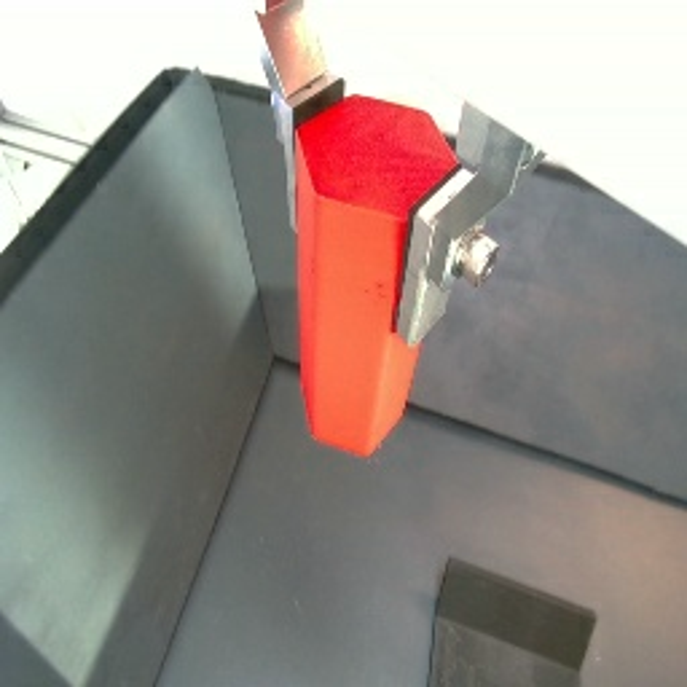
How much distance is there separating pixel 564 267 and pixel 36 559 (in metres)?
0.475

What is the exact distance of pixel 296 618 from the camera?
0.355 m

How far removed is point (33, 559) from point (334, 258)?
27.9 centimetres

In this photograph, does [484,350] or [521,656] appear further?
[484,350]

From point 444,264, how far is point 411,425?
0.350m

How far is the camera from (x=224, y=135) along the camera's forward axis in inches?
17.92

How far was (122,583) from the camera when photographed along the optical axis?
0.314 meters

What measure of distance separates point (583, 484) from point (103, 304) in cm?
46.6

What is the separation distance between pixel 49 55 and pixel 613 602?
0.819 metres

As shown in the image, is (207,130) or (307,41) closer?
(307,41)

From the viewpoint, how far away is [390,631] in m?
0.354

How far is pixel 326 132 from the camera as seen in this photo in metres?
0.137

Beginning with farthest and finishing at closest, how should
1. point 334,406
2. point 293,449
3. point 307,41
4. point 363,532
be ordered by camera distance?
point 293,449 > point 363,532 > point 334,406 > point 307,41

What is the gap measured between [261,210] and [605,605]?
1.427 ft

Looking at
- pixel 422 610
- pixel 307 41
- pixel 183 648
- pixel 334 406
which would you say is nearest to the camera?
pixel 307 41

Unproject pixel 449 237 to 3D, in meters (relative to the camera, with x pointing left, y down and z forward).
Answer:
(-0.029, -0.021, 0.106)

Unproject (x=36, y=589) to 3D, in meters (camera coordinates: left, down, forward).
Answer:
(0.197, 0.120, 0.274)

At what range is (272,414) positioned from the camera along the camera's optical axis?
17.45 inches

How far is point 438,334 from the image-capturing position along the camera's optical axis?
0.437 meters

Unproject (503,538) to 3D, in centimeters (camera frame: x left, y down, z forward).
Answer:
(-15.9, 13.6, 39.5)

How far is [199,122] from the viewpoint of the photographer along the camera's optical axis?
433 millimetres

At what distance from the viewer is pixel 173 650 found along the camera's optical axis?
0.339 meters

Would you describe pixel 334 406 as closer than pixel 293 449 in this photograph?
Yes
